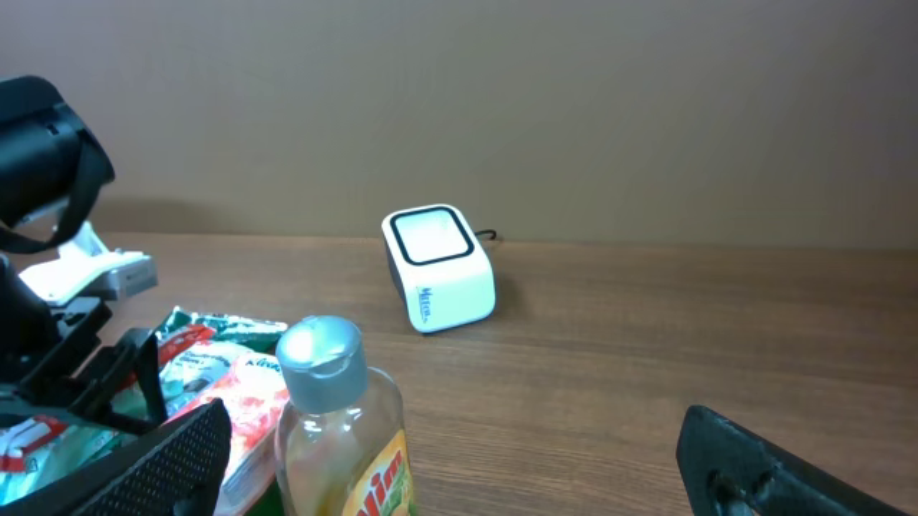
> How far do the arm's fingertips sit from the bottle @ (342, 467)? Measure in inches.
About 4.0 in straight-line.
